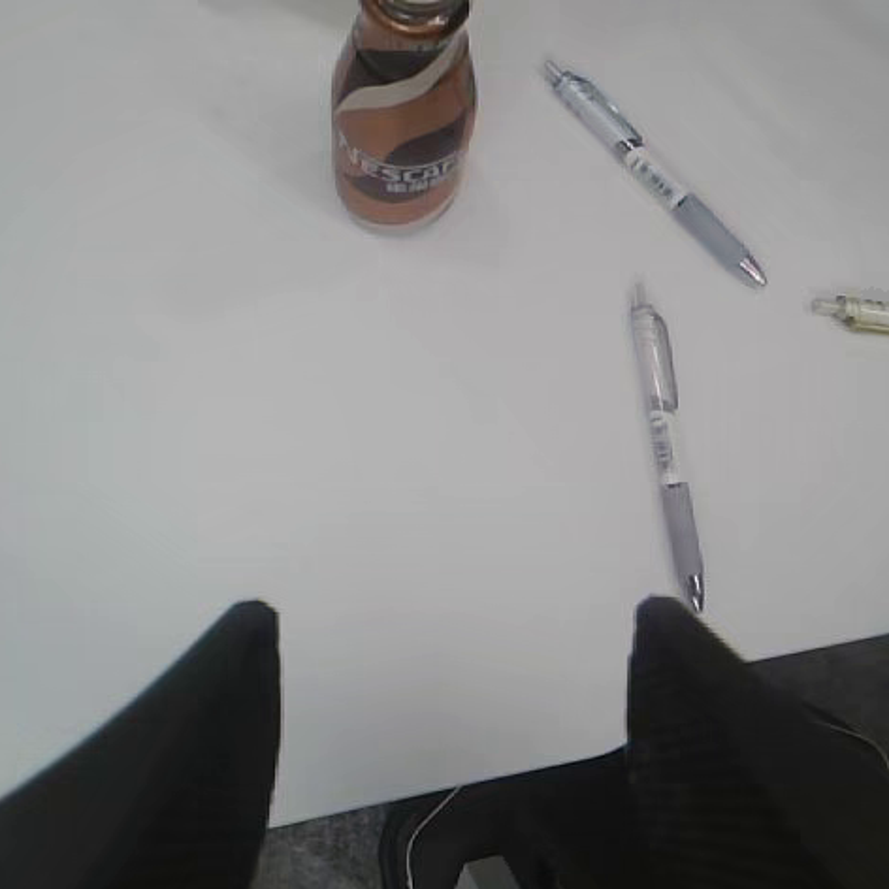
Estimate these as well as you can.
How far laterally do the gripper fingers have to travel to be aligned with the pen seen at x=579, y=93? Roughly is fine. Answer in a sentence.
To line the gripper up with the pen seen at x=579, y=93, it needs to move 6 centimetres to the right.
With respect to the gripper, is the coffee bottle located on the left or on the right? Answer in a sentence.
Horizontally, the coffee bottle is offset from the gripper to the left.
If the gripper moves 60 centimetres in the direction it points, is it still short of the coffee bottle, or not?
No.
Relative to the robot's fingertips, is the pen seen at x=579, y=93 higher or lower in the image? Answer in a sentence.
The pen seen at x=579, y=93 is higher in the image.
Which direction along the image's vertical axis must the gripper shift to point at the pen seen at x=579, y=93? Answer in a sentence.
Per the wrist feed, pointing the jaws at the pen seen at x=579, y=93 needs a move up.
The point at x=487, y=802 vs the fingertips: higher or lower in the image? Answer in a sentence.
The point at x=487, y=802 is lower in the image.
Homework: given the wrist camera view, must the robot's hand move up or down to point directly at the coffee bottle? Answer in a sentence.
Aiming the end effector at the coffee bottle requires, in the camera image, a move up.
